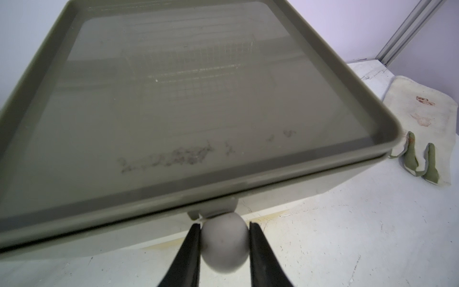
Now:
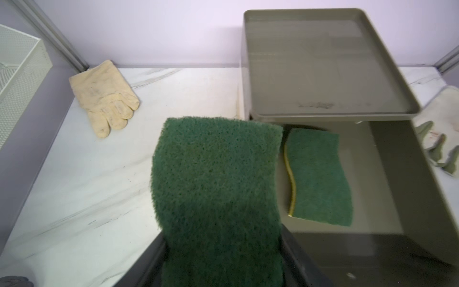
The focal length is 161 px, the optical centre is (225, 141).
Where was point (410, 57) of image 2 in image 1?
[350, 52]
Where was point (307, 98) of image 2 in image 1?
[149, 144]
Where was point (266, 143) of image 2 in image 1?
moved
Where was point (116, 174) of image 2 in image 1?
out of view
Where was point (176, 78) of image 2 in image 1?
hidden
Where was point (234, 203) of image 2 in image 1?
moved
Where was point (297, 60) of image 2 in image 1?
[150, 64]
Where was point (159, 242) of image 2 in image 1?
on the gripper
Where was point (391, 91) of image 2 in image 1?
[331, 96]
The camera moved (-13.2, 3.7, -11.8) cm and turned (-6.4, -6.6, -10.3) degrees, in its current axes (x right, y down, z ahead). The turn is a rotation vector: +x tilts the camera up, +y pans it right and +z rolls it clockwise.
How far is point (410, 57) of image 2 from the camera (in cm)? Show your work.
Match in image 1: (350, 52)
Lens distortion: small, but non-square pixels can throw off triangulation
Depth ≈ 51.7 cm
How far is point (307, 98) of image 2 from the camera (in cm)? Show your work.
Match in image 1: (149, 144)
Lens distortion: small
Corrected for the turn = (149, 144) rotated by (6.4, 6.6, 10.3) degrees = (172, 115)
Disparity in x = 172 − 307 = -135 px
Pixels from centre = 172 − 225 = -53 px
Depth = (focal length × move right − pixels from centre × move ahead) ÷ disparity = (161 × (-13.2) − (-53) × (-11.8)) ÷ (-135) = (-2125.2 − 625.4) ÷ (-135) = -2750.6 ÷ (-135) = 20.4 cm
